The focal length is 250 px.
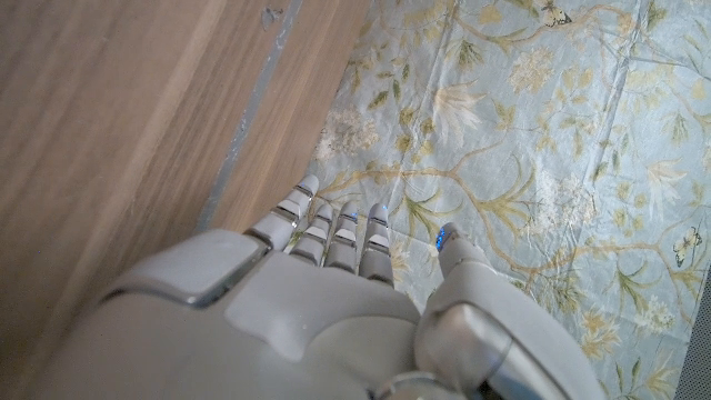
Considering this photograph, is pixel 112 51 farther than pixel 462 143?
No

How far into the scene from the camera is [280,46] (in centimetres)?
23.1

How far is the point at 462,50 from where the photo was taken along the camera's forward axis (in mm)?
468

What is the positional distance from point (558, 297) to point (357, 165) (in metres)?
0.441

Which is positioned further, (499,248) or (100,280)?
(499,248)

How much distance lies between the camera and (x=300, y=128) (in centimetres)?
36.5

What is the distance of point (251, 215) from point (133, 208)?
16.2 cm

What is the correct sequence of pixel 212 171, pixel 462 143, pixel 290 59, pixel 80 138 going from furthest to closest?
pixel 462 143
pixel 290 59
pixel 212 171
pixel 80 138

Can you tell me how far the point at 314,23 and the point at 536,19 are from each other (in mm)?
433

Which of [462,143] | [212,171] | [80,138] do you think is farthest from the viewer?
[462,143]

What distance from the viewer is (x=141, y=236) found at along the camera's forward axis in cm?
15.1

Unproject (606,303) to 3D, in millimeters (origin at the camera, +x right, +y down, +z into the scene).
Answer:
(466, 166, 467)

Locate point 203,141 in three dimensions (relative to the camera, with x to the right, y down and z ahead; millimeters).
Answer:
(-111, -44, 176)

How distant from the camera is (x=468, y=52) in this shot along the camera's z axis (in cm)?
46.6

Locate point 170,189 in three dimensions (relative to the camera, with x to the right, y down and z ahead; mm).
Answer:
(-123, -12, 161)

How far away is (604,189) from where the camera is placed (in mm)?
461

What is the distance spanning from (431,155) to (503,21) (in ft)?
0.881

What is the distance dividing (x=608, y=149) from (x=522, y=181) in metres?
0.173

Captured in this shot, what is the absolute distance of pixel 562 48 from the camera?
453 mm

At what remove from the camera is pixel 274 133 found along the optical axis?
0.943 ft

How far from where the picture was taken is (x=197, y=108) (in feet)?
0.520

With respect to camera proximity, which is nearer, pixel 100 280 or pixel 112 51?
pixel 112 51

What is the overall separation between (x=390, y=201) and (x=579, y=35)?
44.6 centimetres
